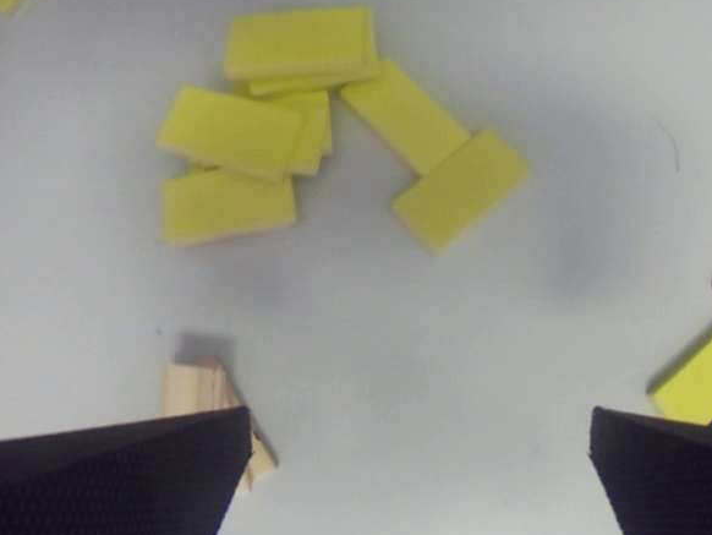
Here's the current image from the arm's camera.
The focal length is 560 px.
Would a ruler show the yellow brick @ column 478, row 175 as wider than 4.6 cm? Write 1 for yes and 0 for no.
0
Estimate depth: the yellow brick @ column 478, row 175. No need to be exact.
17 cm
